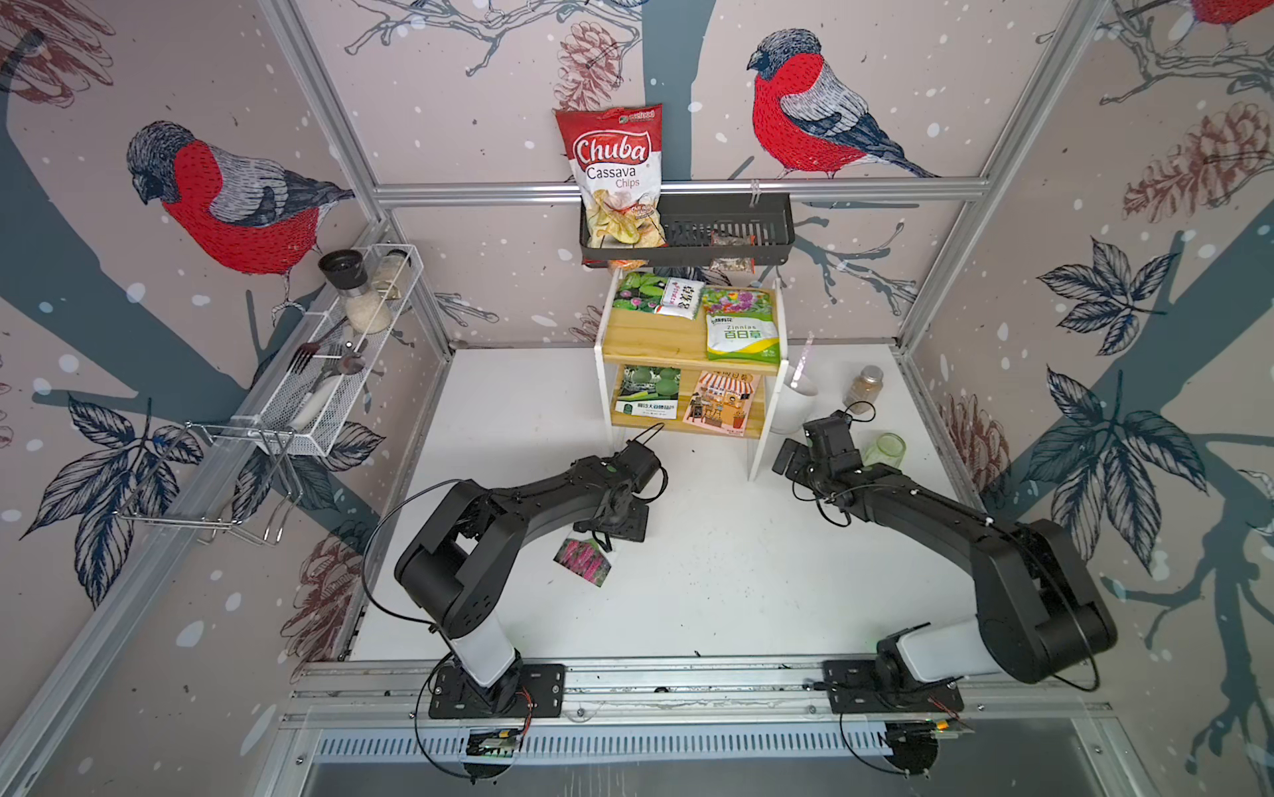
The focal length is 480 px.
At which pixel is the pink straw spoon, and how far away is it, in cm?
(797, 372), 103.5 cm
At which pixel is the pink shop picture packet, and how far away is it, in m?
(724, 401), 0.912 m
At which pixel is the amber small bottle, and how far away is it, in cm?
(864, 388), 103.5 cm
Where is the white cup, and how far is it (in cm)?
(807, 386), 102.8 cm
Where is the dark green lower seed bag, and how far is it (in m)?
(653, 392), 0.930 m
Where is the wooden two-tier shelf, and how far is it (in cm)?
(683, 357), 75.5 cm
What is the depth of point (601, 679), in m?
0.763
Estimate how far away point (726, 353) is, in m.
0.749
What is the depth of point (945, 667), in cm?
57.6
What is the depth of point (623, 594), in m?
0.849
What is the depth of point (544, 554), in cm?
88.9
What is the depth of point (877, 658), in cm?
68.1
